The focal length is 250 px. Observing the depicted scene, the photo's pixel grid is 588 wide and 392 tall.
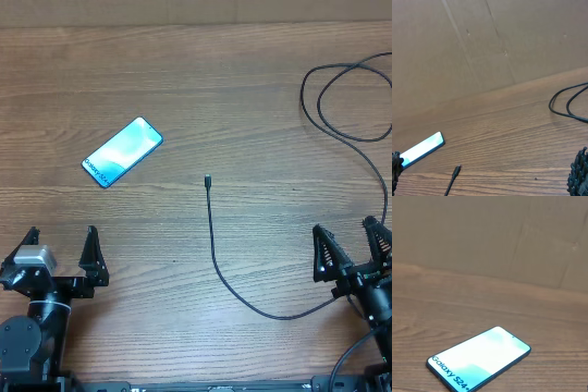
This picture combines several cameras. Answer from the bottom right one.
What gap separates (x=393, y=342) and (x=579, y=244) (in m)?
0.50

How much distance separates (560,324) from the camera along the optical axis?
1.651 ft

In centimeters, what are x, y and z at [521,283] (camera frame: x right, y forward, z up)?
(7.8, 64.2, 2.7)

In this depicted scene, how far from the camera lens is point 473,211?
0.57m

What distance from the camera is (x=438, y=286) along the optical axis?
52.8 cm

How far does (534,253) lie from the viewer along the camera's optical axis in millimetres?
626

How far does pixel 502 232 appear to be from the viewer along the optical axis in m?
0.59

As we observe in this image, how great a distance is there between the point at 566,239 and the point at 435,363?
1.501 ft

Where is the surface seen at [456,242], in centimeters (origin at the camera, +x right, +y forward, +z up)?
(-8.3, 59.1, 12.3)

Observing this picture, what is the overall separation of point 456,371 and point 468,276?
12.92 inches

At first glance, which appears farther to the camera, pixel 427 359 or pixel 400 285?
pixel 400 285

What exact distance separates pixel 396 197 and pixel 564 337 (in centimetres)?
45.5

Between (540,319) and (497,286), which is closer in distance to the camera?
(540,319)

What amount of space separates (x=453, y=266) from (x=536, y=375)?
14.11 inches

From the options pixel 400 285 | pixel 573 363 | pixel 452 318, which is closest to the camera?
pixel 573 363

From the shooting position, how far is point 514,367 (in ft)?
1.18

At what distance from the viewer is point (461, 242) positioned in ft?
1.95

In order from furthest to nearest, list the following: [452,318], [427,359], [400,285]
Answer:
[400,285], [452,318], [427,359]

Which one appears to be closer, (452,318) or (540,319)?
(452,318)

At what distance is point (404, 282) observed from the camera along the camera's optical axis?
1.662 ft

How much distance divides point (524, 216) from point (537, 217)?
0.03m

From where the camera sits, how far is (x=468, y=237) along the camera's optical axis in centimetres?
58.9

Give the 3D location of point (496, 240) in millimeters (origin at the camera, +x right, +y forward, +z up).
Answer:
(15, 601, 129)
